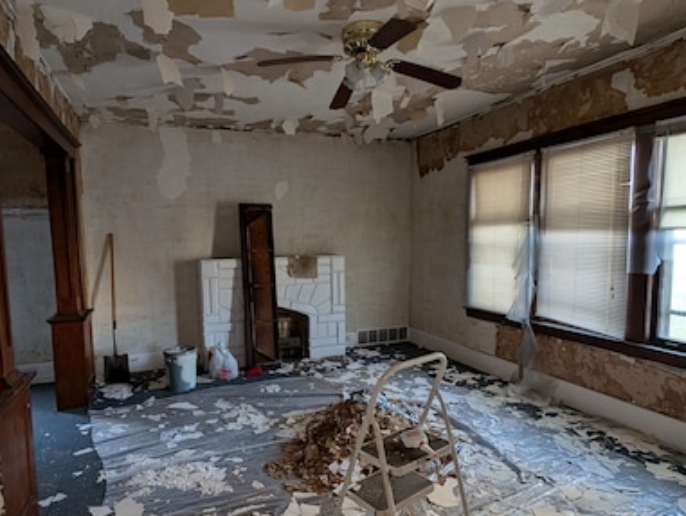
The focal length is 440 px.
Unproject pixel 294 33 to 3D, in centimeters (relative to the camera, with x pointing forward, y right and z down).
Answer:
(251, -29, -126)

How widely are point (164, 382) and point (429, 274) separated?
308 cm

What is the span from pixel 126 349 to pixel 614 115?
4572mm

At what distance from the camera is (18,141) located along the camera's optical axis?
387 centimetres

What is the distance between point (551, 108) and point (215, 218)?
3233 millimetres

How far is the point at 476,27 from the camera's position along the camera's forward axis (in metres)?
2.59

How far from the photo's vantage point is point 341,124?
4595mm

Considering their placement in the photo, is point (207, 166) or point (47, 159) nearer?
point (47, 159)

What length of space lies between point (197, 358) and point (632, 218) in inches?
148

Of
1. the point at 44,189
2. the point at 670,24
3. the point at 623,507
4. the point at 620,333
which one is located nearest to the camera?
the point at 623,507

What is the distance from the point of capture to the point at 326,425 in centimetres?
295

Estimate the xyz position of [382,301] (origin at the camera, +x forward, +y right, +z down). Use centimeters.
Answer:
(540, 45, 55)

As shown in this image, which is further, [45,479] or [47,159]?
[47,159]

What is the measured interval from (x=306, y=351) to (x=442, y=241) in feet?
6.34

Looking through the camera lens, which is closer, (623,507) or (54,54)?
(623,507)

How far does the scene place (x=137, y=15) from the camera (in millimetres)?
2279

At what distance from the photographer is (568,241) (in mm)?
3474

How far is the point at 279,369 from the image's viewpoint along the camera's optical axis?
445 centimetres

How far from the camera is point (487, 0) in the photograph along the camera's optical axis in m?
2.31

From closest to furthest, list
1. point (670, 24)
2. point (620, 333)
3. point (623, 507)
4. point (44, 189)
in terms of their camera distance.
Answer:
point (623, 507), point (670, 24), point (620, 333), point (44, 189)

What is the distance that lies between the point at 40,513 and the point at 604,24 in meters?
4.00

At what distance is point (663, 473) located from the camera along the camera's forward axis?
2.52 m

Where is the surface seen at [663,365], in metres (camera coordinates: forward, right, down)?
(2.89, 2.02, 0.70)
